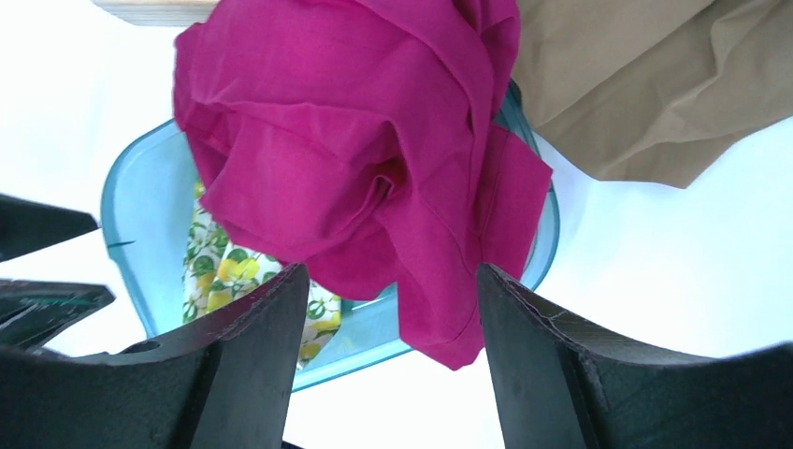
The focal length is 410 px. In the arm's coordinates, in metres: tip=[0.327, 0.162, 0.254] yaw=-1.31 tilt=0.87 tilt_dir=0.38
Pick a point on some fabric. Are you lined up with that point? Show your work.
Fabric: at (654, 79)
Going straight down, the gripper lands at: (416, 248)
Error right in the picture ≈ 0.174 m
Error up in the picture ≈ 0.123 m
Picture right, in the arm's axes = (cos(yaw), sin(yaw)) = (cos(-1.31), sin(-1.31)) = (0.258, -0.966)
Picture up, in the arm's axes = (-sin(yaw), cos(yaw)) = (0.966, 0.258)
Move = error right · picture right + error up · picture up = 0.174 · (0.258, -0.966) + 0.123 · (0.966, 0.258) = (0.164, -0.136) m
Goal = tip + move = (0.327, 0.162) + (0.164, -0.136) = (0.491, 0.026) m
Length of the move = √(0.164² + (-0.136)²) = 0.213 m
Lined up (within 0.02 m)? 0.213 ≥ 0.02, so no
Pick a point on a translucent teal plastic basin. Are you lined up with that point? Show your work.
Translucent teal plastic basin: at (147, 194)
Going straight down, the gripper lands at: (416, 248)
Error right in the picture ≈ -0.265 m
Error up in the picture ≈ 0.041 m
Picture right, in the arm's axes = (cos(yaw), sin(yaw)) = (cos(-1.31), sin(-1.31)) = (0.258, -0.966)
Picture up, in the arm's axes = (-sin(yaw), cos(yaw)) = (0.966, 0.258)
Move = error right · picture right + error up · picture up = -0.265 · (0.258, -0.966) + 0.041 · (0.966, 0.258) = (-0.029, 0.267) m
Goal = tip + move = (0.327, 0.162) + (-0.029, 0.267) = (0.298, 0.429) m
Length of the move = √((-0.029)² + 0.267²) = 0.269 m
Lined up (within 0.02 m)? 0.269 ≥ 0.02, so no
